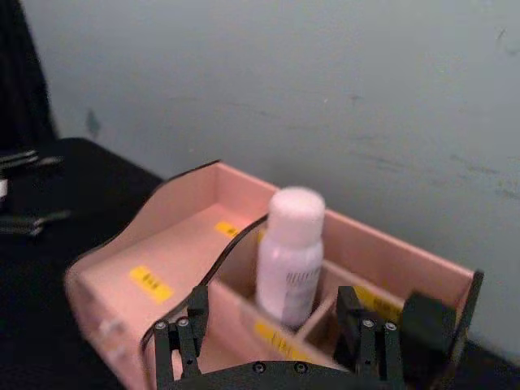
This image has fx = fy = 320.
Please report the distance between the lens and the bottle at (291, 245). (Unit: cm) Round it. 20 cm
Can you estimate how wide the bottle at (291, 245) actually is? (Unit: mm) 43 mm
